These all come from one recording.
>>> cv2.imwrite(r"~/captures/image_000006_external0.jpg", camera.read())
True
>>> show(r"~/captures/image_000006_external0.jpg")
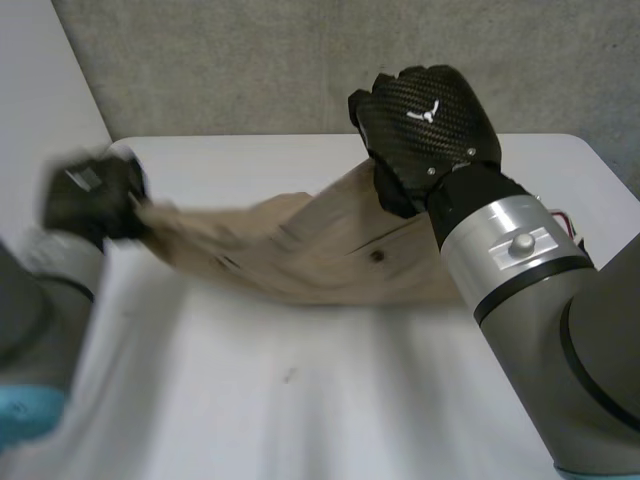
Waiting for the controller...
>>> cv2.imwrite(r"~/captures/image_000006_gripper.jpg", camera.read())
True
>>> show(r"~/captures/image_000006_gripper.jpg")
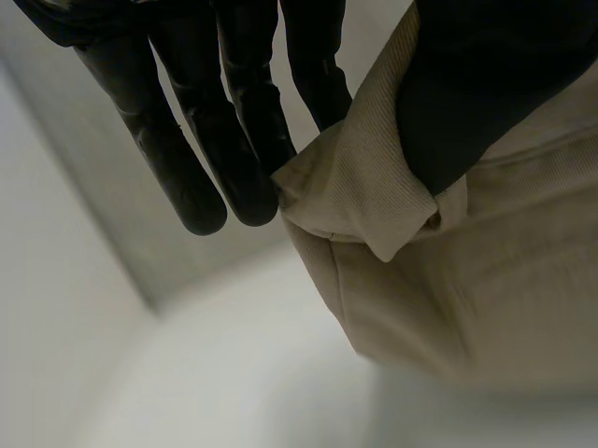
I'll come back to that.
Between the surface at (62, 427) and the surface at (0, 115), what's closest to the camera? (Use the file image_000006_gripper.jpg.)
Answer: surface at (62, 427)
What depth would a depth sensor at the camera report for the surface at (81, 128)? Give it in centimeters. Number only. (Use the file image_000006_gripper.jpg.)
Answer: 64.3
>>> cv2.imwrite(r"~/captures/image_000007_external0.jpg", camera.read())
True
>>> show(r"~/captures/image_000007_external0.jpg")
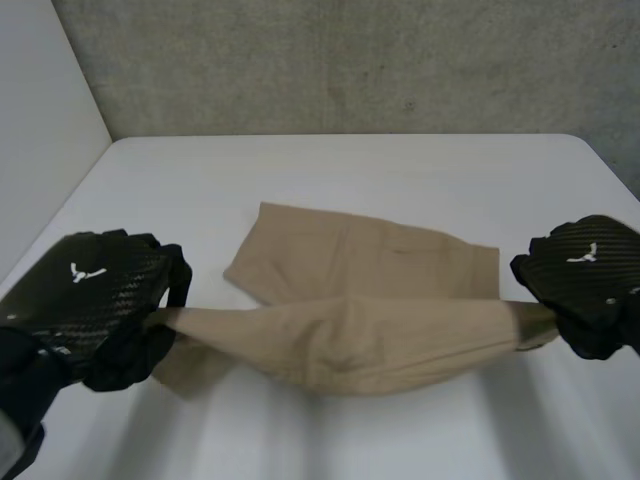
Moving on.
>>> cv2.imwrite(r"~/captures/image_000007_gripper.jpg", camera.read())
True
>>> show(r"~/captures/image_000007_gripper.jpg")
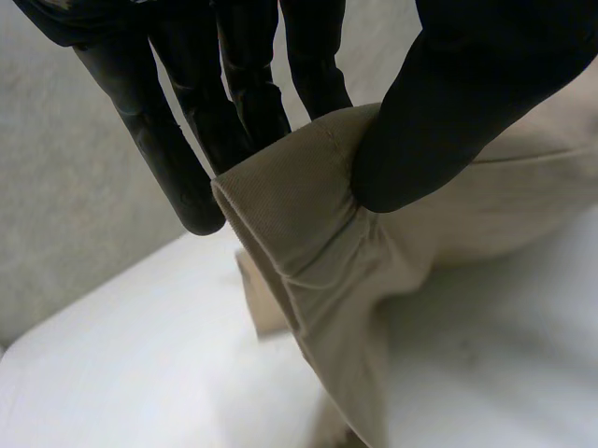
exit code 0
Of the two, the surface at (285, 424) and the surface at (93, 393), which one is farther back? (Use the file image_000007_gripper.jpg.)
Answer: surface at (93, 393)
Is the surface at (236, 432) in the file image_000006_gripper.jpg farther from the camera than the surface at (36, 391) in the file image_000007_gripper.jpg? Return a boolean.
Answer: False
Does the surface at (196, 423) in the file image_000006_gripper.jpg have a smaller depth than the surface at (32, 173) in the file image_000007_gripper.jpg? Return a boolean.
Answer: True
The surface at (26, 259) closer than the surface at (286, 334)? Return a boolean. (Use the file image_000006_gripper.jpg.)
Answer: False
